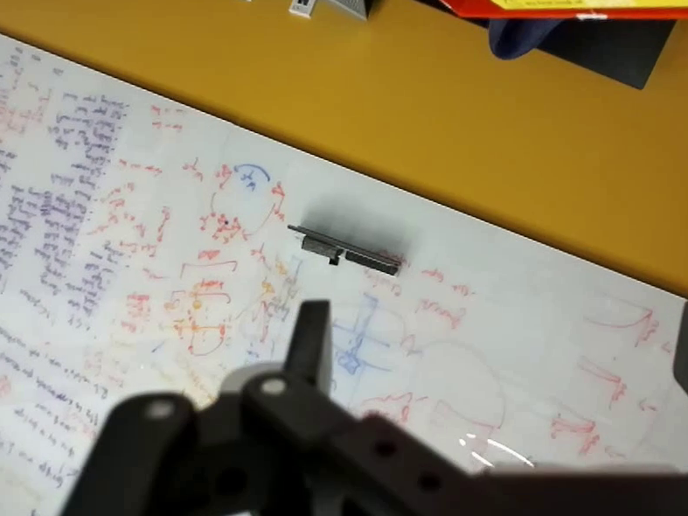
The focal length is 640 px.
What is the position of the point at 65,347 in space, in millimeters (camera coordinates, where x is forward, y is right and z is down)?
(1912, -804, 259)

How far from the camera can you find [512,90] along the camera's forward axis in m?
1.43

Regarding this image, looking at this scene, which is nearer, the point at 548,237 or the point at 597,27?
the point at 597,27

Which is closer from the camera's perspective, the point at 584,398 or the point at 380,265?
the point at 584,398

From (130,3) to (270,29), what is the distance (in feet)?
1.74

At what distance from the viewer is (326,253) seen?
61.73 inches

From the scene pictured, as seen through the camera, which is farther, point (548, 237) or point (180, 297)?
point (180, 297)

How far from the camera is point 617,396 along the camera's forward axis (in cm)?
128.7

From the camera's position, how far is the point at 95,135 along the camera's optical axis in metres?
2.00

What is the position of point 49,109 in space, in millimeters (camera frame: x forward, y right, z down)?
(2095, -934, -472)

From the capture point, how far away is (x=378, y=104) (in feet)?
5.19

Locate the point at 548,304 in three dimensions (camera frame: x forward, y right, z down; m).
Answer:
(1.364, 0.442, 0.101)

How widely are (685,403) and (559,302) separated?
1.020 ft

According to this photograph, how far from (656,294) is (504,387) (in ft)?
1.21

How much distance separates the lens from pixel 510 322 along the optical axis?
4.582 feet

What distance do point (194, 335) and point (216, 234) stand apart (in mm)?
275

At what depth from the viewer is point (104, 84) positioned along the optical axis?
2009mm

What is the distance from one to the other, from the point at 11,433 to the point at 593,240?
5.595 ft

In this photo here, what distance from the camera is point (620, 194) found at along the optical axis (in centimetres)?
130.5

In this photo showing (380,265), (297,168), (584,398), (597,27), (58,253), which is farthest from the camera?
(58,253)

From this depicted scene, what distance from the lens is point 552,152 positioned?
1.38 m

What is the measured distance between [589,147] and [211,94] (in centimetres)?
103.9

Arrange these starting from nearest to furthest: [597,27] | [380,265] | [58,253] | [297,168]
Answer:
1. [597,27]
2. [380,265]
3. [297,168]
4. [58,253]
